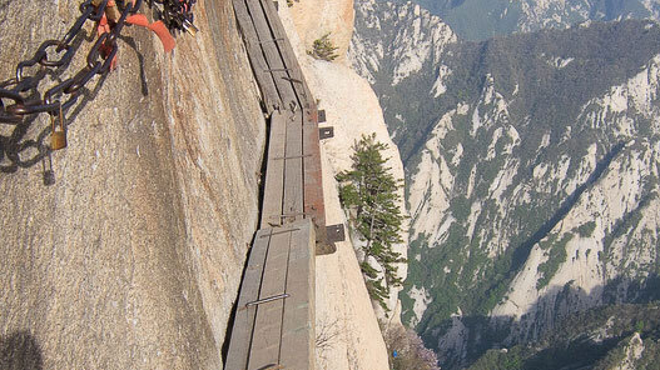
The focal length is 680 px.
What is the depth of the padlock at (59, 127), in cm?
360.9
